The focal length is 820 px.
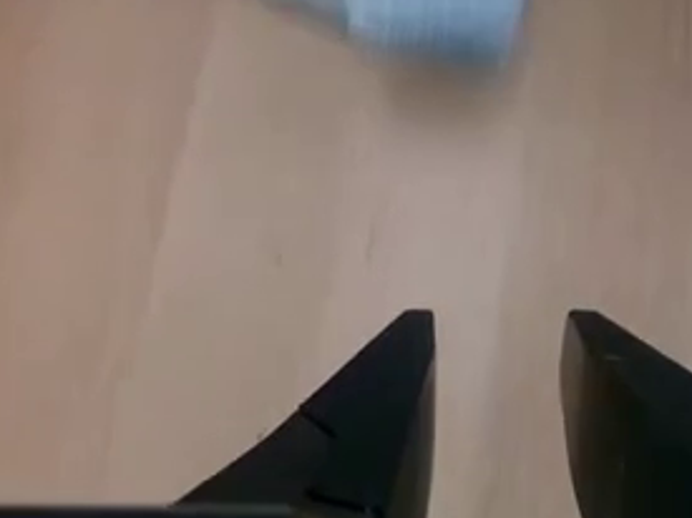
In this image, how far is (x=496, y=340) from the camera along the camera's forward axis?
8.08 inches

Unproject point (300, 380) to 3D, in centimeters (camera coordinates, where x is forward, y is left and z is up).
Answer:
(21.4, 1.1, -3.1)

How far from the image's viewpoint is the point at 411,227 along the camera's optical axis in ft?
0.707

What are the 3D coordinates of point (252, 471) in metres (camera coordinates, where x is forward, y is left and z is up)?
(0.066, 0.007, -0.017)

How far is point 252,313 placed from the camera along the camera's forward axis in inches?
8.67

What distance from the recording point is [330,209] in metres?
0.221

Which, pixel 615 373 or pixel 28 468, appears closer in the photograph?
pixel 615 373

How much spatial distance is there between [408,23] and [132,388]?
120 mm

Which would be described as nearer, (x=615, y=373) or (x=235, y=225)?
(x=615, y=373)

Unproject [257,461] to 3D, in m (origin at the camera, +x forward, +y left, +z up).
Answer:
(0.068, 0.007, -0.016)

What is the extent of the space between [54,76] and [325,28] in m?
0.082

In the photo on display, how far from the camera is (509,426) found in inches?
7.91

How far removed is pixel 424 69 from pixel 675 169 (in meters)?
0.073

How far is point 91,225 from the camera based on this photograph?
9.25 inches

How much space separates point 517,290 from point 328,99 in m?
0.075

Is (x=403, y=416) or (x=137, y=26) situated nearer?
(x=403, y=416)

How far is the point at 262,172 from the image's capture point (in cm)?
22.7

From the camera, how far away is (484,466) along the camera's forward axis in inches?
7.89

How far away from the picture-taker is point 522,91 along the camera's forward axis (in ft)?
0.710

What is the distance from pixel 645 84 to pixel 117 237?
0.151 m

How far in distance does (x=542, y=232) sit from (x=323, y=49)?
8.1 cm
